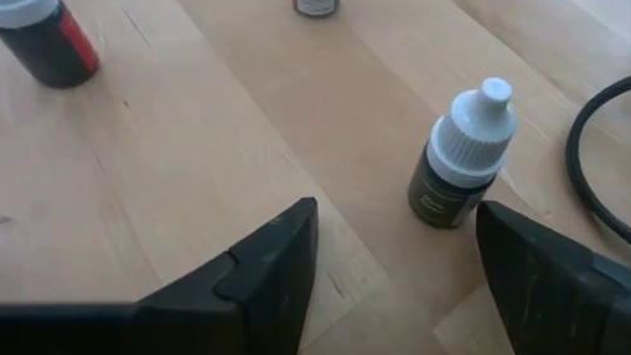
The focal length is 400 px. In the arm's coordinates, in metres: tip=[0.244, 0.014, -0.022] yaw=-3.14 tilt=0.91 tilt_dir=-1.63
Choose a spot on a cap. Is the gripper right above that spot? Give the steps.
Cap: pixel (472, 132)
Going straight down, the gripper lands at: (408, 218)
Offset right in the picture ≈ 0.006 m
Offset up in the picture ≈ 0.002 m
Picture right, in the arm's axes = (cos(yaw), sin(yaw)) = (cos(-3.14), sin(-3.14)) = (-1.000, -0.002)
Picture up, in the arm's axes = (-sin(yaw), cos(yaw)) = (0.002, -1.000)
Move = offset right * picture right + offset up * picture up = 0.006 * (-1.000, -0.002) + 0.002 * (0.002, -1.000) = (-0.006, -0.002) m
New position = tip + move = (0.244, 0.014) + (-0.006, -0.002) = (0.238, 0.012) m
Distance to move = sqrt((-0.006)^2 + (-0.002)^2) = 0.006 m
Lined up (within 0.02 m)? 0.006 < 0.02, so yes
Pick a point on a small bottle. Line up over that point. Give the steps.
Small bottle: pixel (464, 157)
Going straight down, the gripper lands at: (408, 218)
Offset right in the picture ≈ 0.006 m
Offset up in the picture ≈ 0.000 m
Picture right, in the arm's axes = (cos(yaw), sin(yaw)) = (cos(-3.14), sin(-3.14)) = (-1.000, -0.002)
Picture up, in the arm's axes = (-sin(yaw), cos(yaw)) = (0.002, -1.000)
Move = offset right * picture right + offset up * picture up = 0.006 * (-1.000, -0.002) + 0.000 * (0.002, -1.000) = (-0.006, 0.000) m
New position = tip + move = (0.244, 0.014) + (-0.006, 0.000) = (0.238, 0.014) m
Distance to move = sqrt((-0.006)^2 + 0.000^2) = 0.006 m
Lined up before moving (within 0.02 m)? 0.006 < 0.02, so yes
